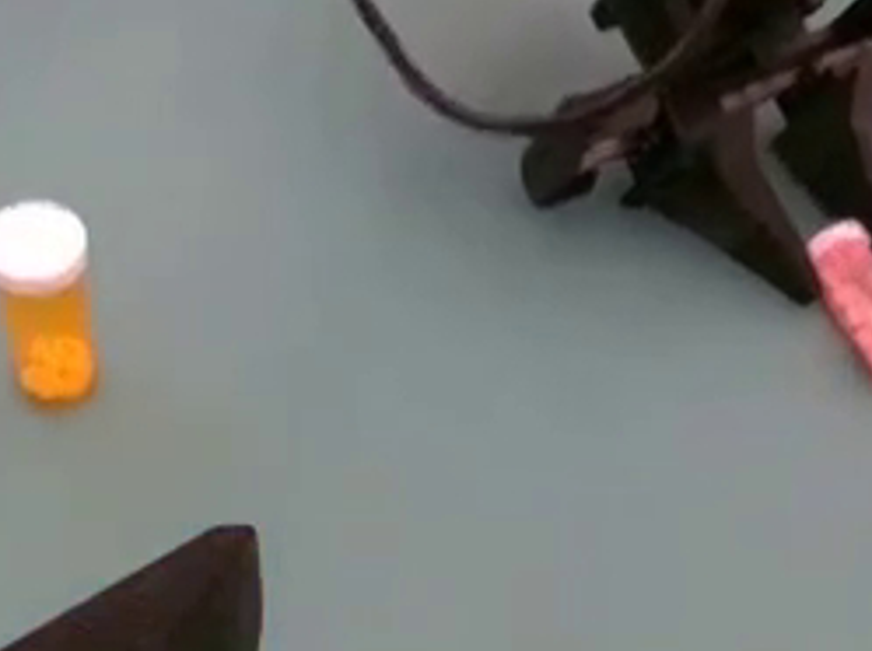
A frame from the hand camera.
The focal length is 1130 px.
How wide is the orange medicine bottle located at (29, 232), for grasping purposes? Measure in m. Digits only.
0.022
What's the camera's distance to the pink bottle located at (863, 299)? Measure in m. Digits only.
0.404
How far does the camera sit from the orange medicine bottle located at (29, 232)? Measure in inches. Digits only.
11.7
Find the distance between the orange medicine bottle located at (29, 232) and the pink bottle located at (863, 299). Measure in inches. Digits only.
11.0
